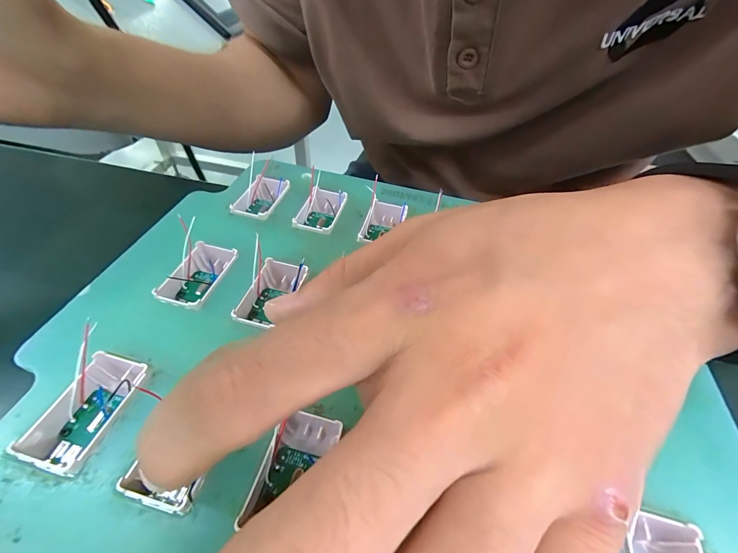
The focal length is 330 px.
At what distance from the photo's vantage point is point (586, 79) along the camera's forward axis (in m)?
0.202

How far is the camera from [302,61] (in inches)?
11.55

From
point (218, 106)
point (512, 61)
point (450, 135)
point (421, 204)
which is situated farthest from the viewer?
point (450, 135)

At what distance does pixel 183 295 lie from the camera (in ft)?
0.437

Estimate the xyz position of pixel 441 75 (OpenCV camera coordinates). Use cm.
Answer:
(4.9, -13.8, 22.4)

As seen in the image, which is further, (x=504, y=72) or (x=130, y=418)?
(x=504, y=72)

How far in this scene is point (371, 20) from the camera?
0.223 meters

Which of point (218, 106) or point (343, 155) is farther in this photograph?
point (343, 155)

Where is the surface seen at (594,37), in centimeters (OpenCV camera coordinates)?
(12.2, -13.0, 17.8)

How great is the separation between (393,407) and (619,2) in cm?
22.2

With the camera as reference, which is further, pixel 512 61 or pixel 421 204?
pixel 512 61

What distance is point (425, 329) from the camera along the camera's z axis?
6.7 centimetres

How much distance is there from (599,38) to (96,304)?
27.0 centimetres

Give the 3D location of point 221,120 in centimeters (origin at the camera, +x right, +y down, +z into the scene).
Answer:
(-10.9, -11.6, 24.3)

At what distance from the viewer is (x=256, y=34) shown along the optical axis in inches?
10.68

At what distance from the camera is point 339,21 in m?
0.227

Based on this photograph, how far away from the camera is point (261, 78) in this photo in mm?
266

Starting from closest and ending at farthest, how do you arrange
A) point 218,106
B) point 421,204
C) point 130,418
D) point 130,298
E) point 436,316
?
point 436,316 → point 130,418 → point 130,298 → point 421,204 → point 218,106

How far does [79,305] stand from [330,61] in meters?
0.236

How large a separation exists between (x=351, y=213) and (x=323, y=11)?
164 millimetres

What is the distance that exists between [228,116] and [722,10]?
0.955 feet

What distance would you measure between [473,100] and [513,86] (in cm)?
2.8

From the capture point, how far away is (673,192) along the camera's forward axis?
9.1 cm
